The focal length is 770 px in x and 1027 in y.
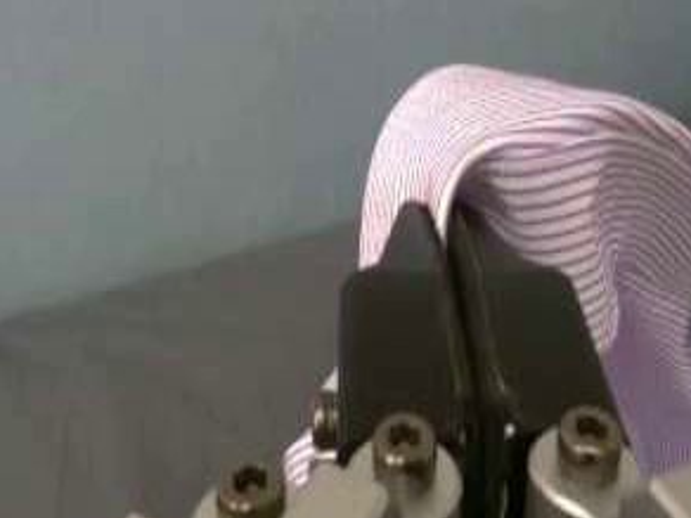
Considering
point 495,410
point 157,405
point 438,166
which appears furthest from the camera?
point 157,405

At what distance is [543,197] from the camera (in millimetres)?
149

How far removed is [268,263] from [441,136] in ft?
1.548

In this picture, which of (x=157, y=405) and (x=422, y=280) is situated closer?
(x=422, y=280)

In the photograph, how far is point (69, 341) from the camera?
58.7 cm

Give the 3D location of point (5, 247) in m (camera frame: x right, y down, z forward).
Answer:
(-0.266, -0.007, 0.609)

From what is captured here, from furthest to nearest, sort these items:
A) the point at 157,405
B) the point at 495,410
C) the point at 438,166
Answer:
the point at 157,405 > the point at 438,166 > the point at 495,410

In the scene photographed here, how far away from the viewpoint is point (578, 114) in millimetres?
150

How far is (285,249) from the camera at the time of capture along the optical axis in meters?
0.626

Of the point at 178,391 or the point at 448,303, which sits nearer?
the point at 448,303

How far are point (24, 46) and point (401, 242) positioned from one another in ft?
1.575

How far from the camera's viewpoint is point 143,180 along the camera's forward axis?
60.5cm

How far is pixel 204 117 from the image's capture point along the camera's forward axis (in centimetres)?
58.9

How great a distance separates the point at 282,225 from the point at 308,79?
0.336 feet

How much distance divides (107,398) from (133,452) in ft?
0.174

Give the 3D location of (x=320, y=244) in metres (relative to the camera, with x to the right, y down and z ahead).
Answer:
(-0.019, -0.009, 0.626)

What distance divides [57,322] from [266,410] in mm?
205

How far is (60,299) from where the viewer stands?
2.088ft

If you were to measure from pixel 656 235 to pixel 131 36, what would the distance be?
17.97 inches

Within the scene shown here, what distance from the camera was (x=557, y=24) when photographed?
0.608 m

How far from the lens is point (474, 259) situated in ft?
0.418

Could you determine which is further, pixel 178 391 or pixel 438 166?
pixel 178 391

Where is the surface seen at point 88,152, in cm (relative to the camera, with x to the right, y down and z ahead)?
(-19.3, -6.1, 58.5)
